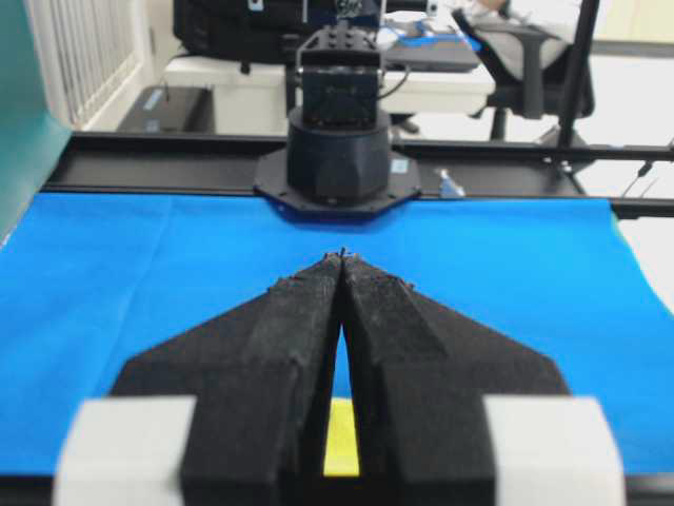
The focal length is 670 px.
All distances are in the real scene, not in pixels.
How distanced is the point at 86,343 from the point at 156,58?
1.671m

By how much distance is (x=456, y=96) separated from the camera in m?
1.452

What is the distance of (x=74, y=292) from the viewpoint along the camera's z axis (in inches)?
26.45

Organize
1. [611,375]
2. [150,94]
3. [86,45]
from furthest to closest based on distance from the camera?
[150,94]
[86,45]
[611,375]

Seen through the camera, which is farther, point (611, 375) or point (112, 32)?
point (112, 32)

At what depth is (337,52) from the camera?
755mm

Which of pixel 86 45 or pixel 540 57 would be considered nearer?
pixel 86 45

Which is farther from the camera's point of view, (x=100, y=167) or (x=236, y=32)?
(x=236, y=32)

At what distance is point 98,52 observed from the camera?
50.76 inches

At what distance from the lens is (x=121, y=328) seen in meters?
0.112

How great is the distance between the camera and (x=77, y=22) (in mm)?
1186

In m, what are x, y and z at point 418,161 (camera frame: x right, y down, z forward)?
(0.133, -0.123, 0.953)

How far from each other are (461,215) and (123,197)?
1.383ft

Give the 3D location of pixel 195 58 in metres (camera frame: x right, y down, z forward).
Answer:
(-0.299, -0.438, 1.542)

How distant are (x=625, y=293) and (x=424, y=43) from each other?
3.410 feet

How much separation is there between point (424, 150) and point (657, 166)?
0.332 metres

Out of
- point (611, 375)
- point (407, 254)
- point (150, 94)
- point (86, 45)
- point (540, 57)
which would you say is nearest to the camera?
point (611, 375)

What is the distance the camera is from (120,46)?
4.652ft

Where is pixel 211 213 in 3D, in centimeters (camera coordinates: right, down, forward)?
(-13.9, -4.3, 81.8)

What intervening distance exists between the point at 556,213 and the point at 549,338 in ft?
2.422

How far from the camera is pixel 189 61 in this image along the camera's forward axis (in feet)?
4.984

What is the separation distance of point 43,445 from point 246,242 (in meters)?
0.670

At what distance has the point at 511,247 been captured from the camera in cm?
74.8
